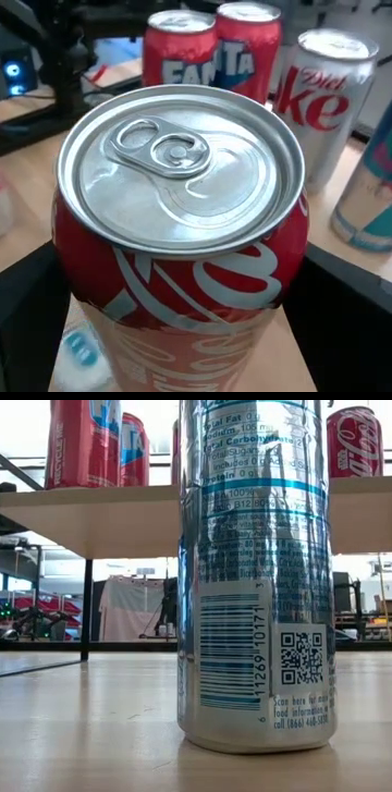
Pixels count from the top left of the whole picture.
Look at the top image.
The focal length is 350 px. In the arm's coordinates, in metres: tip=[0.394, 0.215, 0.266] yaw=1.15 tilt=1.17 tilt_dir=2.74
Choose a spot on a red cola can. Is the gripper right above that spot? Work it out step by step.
Red cola can: at (183, 219)
Where the gripper would land: (185, 255)
Error right in the picture ≈ -0.002 m
Error up in the picture ≈ -0.016 m (measured parallel to the ground, though from here the point appears above the landing spot)
Picture right, in the arm's axes = (cos(yaw), sin(yaw)) = (cos(1.15), sin(1.15)) = (0.408, 0.913)
Picture up, in the arm's axes = (-sin(yaw), cos(yaw)) = (-0.913, 0.408)
Move = error right * picture right + error up * picture up = -0.002 * (0.408, 0.913) + (-0.016) * (-0.913, 0.408) = (0.014, -0.008) m
Target = tip + move = (0.394, 0.215) + (0.014, -0.008) = (0.408, 0.207) m
Distance to move = sqrt(0.014^2 + (-0.008)^2) = 0.016 m
Lined up (within 0.02 m)? 0.016 < 0.02, so yes
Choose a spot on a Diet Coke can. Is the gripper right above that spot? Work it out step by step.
Diet Coke can: at (327, 99)
Where the gripper would land: (185, 255)
Error right in the picture ≈ 0.113 m
Error up in the picture ≈ 0.162 m
Picture right, in the arm's axes = (cos(yaw), sin(yaw)) = (cos(1.15), sin(1.15)) = (0.408, 0.913)
Picture up, in the arm's axes = (-sin(yaw), cos(yaw)) = (-0.913, 0.408)
Move = error right * picture right + error up * picture up = 0.113 * (0.408, 0.913) + 0.162 * (-0.913, 0.408) = (-0.102, 0.169) m
Target = tip + move = (0.394, 0.215) + (-0.102, 0.169) = (0.292, 0.384) m
Distance to move = sqrt((-0.102)^2 + 0.169^2) = 0.197 m
Lined up (within 0.02 m)? 0.197 >= 0.02, so no
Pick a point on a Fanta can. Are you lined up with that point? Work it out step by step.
Fanta can: at (178, 49)
Where the gripper would land: (185, 255)
Error right in the picture ≈ 0.009 m
Error up in the picture ≈ 0.214 m
Picture right, in the arm's axes = (cos(yaw), sin(yaw)) = (cos(1.15), sin(1.15)) = (0.408, 0.913)
Picture up, in the arm's axes = (-sin(yaw), cos(yaw)) = (-0.913, 0.408)
Move = error right * picture right + error up * picture up = 0.009 * (0.408, 0.913) + 0.214 * (-0.913, 0.408) = (-0.192, 0.096) m
Target = tip + move = (0.394, 0.215) + (-0.192, 0.096) = (0.202, 0.311) m
Distance to move = sqrt((-0.192)^2 + 0.096^2) = 0.215 m
Lined up (within 0.02 m)? 0.215 >= 0.02, so no
